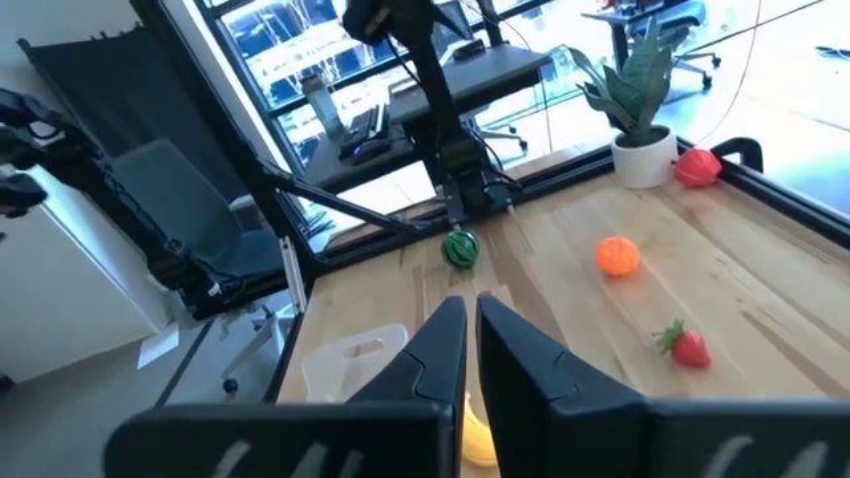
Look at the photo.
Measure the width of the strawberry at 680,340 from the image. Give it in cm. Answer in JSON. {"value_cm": 3.4}
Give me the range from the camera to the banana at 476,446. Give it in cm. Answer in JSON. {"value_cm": 41.6}
